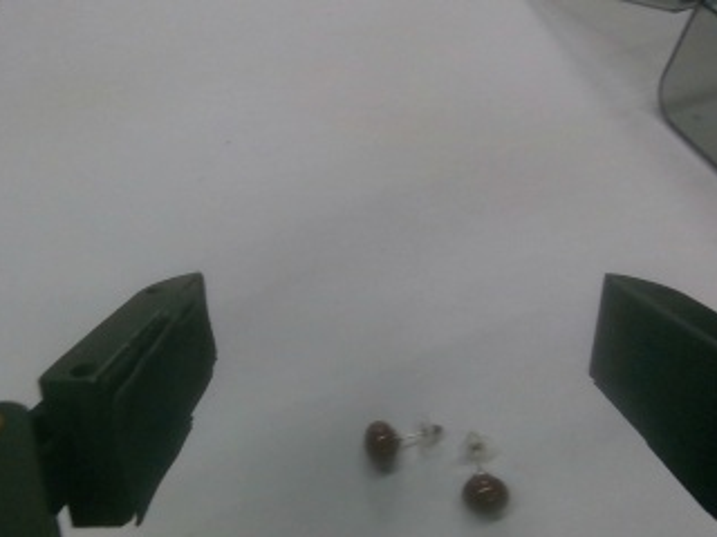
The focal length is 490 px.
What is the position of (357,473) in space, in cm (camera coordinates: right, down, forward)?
(0.0, 5.6, 13.2)

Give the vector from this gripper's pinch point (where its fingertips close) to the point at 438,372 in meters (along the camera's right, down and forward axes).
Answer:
(0.015, 0.024, 0.034)

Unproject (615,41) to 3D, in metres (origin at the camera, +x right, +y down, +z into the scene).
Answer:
(0.123, -0.109, 0.233)

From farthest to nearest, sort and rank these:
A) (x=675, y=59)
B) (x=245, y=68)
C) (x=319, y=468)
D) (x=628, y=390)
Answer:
(x=245, y=68) → (x=675, y=59) → (x=319, y=468) → (x=628, y=390)

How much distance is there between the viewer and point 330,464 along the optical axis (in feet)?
0.440

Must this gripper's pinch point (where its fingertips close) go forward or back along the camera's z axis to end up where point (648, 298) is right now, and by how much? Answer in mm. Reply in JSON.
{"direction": "back", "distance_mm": 33}

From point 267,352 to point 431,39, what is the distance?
0.588ft

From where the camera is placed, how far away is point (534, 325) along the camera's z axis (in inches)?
6.05

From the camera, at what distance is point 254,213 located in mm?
186

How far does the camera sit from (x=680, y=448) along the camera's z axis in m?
0.073

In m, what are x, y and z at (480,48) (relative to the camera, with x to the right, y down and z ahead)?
(0.059, -0.107, 0.237)

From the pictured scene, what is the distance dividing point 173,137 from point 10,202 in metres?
0.071

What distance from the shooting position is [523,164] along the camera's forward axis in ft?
0.630

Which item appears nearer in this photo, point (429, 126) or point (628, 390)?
point (628, 390)

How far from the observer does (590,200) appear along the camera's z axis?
180mm

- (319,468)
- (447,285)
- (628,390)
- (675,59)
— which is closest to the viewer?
(628,390)

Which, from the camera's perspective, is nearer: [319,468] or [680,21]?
[319,468]

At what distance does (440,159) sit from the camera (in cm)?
19.6

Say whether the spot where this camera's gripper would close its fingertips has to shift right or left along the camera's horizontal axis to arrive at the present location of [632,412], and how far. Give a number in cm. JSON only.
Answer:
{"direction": "right", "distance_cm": 3.9}

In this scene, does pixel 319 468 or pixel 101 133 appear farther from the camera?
pixel 101 133

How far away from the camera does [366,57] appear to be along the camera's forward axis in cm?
23.7

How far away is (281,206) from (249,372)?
0.220ft

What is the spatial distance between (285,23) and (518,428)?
230mm

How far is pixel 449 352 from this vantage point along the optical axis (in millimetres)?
151

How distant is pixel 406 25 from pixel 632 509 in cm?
23.1

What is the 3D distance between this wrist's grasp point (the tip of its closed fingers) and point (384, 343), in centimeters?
4.3

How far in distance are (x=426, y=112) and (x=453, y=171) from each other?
36 mm
